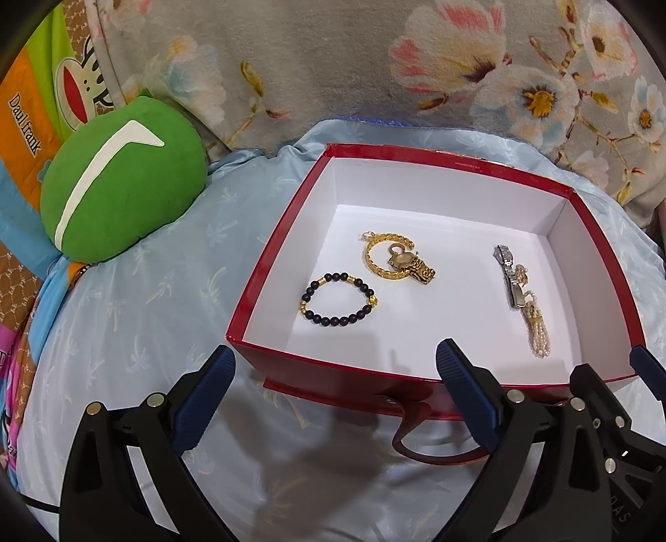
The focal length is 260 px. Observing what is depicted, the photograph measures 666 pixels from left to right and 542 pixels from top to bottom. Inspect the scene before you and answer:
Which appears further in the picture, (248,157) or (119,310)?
(248,157)

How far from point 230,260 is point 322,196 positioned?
12.7 centimetres

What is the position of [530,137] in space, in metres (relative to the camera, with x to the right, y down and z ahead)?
(0.355, -0.239, 0.310)

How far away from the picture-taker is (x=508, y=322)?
206mm

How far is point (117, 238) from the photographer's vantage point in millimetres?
305

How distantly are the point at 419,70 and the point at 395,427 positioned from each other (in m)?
0.44

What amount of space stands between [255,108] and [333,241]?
28.8 cm

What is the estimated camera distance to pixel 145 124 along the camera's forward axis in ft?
1.00

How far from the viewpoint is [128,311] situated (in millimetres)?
247

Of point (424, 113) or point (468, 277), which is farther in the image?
point (424, 113)

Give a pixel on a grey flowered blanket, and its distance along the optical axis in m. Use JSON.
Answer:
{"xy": [333, 63], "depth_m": 0.290}

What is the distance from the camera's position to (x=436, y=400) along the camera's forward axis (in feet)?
0.42

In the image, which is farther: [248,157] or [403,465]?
[248,157]

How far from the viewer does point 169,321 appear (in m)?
0.24

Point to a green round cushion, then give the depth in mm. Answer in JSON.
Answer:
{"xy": [120, 179], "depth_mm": 285}

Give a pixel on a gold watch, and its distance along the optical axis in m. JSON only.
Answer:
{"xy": [396, 259], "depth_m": 0.261}

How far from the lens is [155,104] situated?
319mm

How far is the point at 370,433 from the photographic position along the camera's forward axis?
0.535ft

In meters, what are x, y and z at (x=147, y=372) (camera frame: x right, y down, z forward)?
(-0.189, 0.104, 0.197)

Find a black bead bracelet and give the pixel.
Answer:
(337,301)

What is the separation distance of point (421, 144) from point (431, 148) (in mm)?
16

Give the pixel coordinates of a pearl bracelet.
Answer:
(537, 329)

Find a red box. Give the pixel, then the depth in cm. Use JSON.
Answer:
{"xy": [458, 161], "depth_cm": 24.3}
